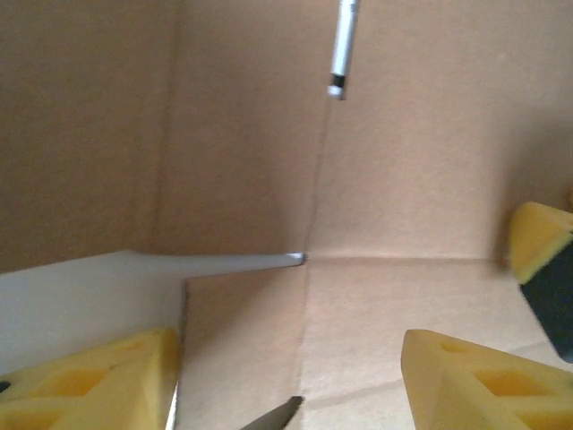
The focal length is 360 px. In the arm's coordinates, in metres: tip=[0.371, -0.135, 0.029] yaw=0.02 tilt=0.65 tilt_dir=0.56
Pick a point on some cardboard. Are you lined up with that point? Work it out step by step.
Cardboard: pixel (403, 179)
Going straight down, the gripper lands at: (254, 318)
Gap right in the picture ≈ 0.064 m
Gap up in the picture ≈ 0.042 m
Picture right, in the arm's axes = (cos(yaw), sin(yaw)) = (cos(0.02), sin(0.02)) = (1.000, 0.020)
Picture up, in the arm's axes = (-sin(yaw), cos(yaw)) = (-0.020, 1.000)
Move = gap right · picture right + gap up · picture up = 0.064 · (1.000, 0.020) + 0.042 · (-0.020, 1.000) = (0.063, 0.043) m
New position = tip + move = (0.371, -0.135) + (0.063, 0.043) = (0.434, -0.092) m
Distance to move = √(0.063² + 0.043²) = 0.076 m
Lined up (within 0.02 m)? 0.076 ≥ 0.02, so no
